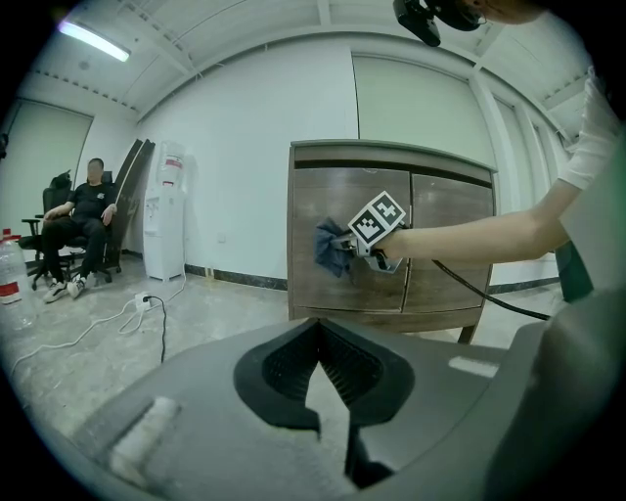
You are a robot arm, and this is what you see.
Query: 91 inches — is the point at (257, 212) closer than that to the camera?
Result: yep
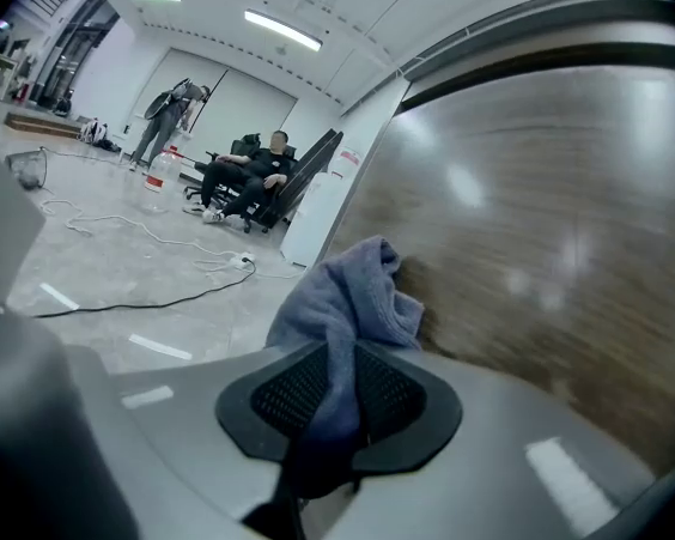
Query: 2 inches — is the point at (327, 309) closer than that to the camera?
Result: nope
